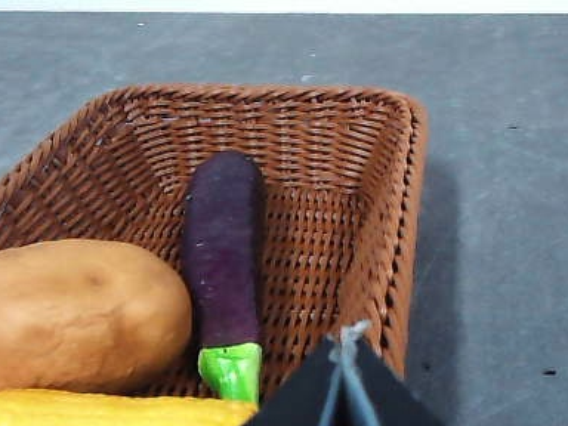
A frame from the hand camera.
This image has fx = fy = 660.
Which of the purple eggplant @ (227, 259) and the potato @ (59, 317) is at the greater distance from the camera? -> Measured from the camera, the farther of the purple eggplant @ (227, 259) and the potato @ (59, 317) is the purple eggplant.
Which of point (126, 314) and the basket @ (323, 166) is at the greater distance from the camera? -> Measured from the camera, the farther of point (126, 314) and the basket @ (323, 166) is the basket @ (323, 166).
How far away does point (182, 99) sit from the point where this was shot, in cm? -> The distance from the camera to point (182, 99) is 40 centimeters.
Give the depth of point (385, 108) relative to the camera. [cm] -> Point (385, 108) is at a depth of 37 centimeters.
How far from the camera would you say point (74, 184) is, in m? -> Point (74, 184) sits 0.35 meters from the camera.
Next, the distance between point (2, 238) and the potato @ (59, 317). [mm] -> Between point (2, 238) and the potato @ (59, 317), the distance is 88 millimeters.
